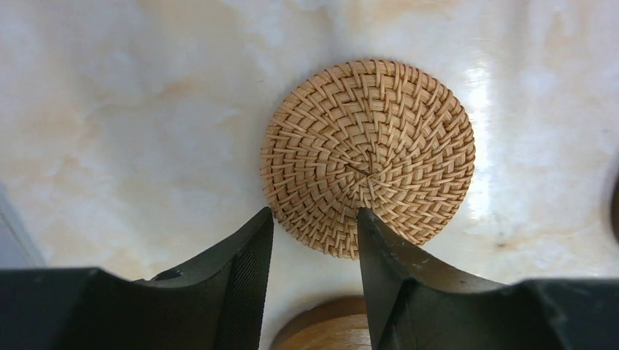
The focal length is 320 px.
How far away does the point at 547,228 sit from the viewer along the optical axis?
0.164 m

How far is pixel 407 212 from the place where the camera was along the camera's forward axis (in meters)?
0.152

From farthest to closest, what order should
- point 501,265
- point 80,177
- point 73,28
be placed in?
point 501,265 > point 80,177 > point 73,28

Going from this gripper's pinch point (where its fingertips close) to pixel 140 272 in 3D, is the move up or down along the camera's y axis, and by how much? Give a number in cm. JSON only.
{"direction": "down", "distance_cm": 3.4}

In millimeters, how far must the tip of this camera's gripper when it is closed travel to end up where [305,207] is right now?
6

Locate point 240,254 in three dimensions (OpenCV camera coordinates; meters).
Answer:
(-0.021, 0.023, 0.089)

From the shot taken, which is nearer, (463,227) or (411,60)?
(411,60)

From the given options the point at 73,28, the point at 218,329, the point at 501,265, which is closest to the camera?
the point at 218,329

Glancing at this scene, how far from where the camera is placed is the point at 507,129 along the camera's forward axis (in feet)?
0.473

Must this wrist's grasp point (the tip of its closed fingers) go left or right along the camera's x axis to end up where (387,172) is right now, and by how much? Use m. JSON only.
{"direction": "right", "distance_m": 0.033}

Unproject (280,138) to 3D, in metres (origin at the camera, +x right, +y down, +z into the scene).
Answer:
(-0.015, -0.016, 0.140)

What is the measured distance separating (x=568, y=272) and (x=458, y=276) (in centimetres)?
15.2

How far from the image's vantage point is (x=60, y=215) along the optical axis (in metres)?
0.156

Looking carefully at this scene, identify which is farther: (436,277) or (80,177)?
(80,177)

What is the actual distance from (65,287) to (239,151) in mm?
116

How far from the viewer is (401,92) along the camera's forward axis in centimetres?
13.5

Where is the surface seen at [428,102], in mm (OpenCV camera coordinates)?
(50, -32, 137)

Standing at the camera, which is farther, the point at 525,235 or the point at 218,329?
the point at 525,235

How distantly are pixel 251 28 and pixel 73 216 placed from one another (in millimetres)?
128

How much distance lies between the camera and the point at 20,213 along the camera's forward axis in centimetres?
15.6

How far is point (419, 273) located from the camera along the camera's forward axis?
0.076 metres

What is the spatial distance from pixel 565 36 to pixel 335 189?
0.381 feet

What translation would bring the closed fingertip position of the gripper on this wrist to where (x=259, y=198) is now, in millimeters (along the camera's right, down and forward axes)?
(-27, -8, 5)

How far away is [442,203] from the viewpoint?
0.152 meters

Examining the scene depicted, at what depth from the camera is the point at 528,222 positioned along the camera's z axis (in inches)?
6.38

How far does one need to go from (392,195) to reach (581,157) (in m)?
0.093

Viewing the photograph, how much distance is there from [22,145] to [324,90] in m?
0.140
